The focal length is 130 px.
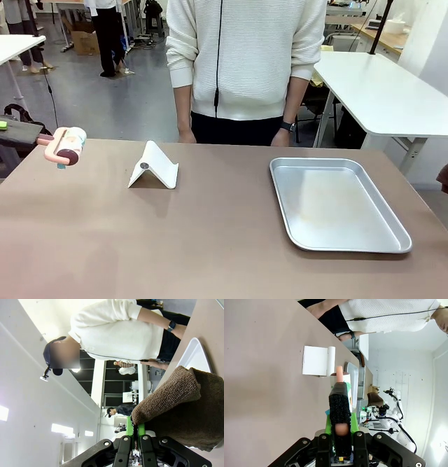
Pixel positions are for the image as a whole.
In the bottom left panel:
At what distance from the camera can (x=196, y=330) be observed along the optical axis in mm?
346

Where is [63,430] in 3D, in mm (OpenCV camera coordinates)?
(-1125, 1071, 2851)

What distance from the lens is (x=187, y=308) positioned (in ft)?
5.013

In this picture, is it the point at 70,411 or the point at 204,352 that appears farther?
the point at 70,411

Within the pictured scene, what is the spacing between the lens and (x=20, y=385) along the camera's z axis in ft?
5.455

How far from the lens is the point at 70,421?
3248 millimetres

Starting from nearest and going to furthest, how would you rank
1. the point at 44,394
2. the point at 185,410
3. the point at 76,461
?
the point at 76,461 < the point at 185,410 < the point at 44,394

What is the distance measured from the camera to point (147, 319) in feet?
1.963

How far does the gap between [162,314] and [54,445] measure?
2.882 meters

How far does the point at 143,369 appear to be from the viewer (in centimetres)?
219.7

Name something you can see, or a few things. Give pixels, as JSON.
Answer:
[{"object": "brown terry cloth", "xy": [182, 404]}]

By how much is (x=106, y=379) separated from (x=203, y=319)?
6.652 meters

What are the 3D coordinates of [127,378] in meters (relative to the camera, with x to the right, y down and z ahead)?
(0.958, -0.454, 6.851)

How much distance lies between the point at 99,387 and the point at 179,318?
594.1 cm

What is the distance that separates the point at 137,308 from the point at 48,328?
4294 mm

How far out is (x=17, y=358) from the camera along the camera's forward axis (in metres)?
1.607

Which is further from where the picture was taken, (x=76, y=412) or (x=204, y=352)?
(x=76, y=412)

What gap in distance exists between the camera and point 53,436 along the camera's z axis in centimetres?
240.8
